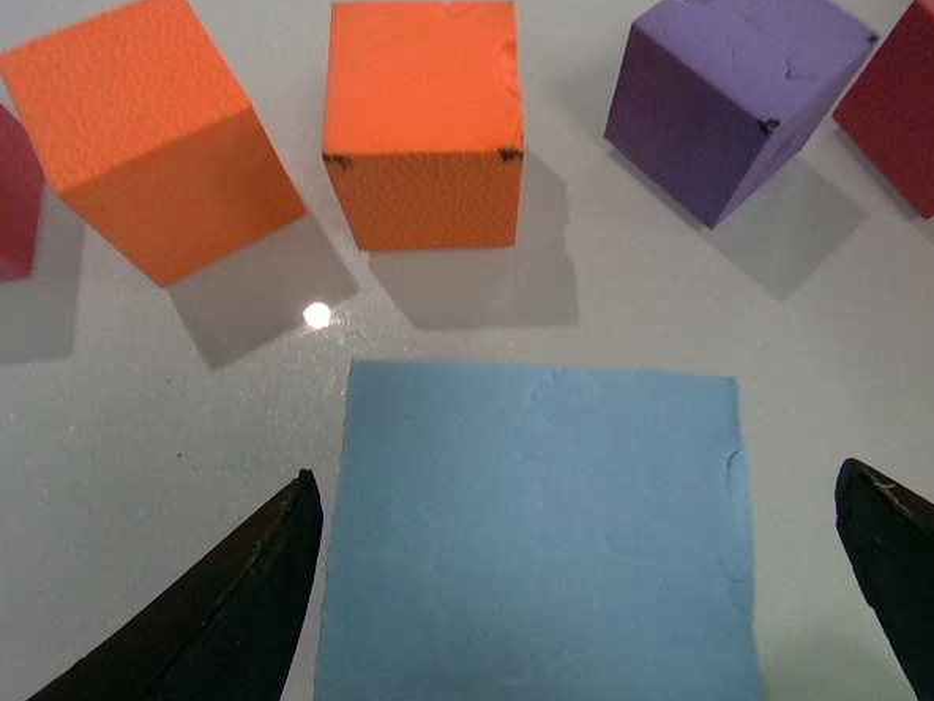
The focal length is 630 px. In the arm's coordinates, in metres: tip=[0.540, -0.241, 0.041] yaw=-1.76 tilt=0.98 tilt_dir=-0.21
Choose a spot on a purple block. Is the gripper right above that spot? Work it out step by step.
Purple block: pixel (734, 71)
Where the gripper would land: (559, 467)
Offset right in the image ≈ 0.064 m
Offset up in the image ≈ 0.138 m
Image right, in the arm's axes = (cos(yaw), sin(yaw)) = (cos(-1.76), sin(-1.76)) = (-0.188, -0.982)
Image up, in the arm's axes = (-sin(yaw), cos(yaw)) = (0.982, -0.188)
Move = offset right * image right + offset up * image up = 0.064 * (-0.188, -0.982) + 0.138 * (0.982, -0.188) = (0.123, -0.089) m
New position = tip + move = (0.540, -0.241) + (0.123, -0.089) = (0.663, -0.330) m
Distance to move = sqrt(0.123^2 + (-0.089)^2) = 0.152 m
Lined up (within 0.02 m)? 0.152 >= 0.02, so no
